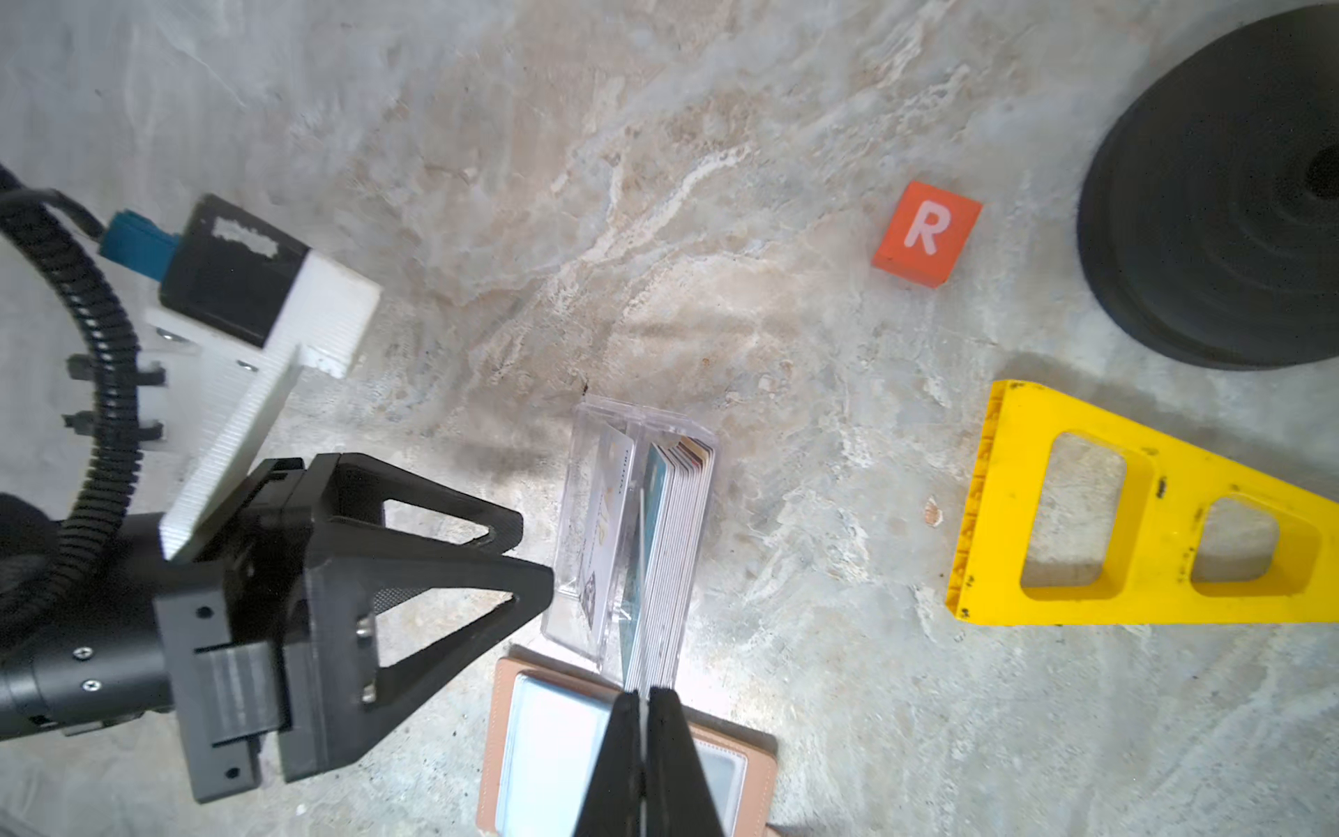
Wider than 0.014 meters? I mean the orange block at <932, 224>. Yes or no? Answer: yes
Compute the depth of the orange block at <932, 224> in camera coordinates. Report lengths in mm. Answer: 192
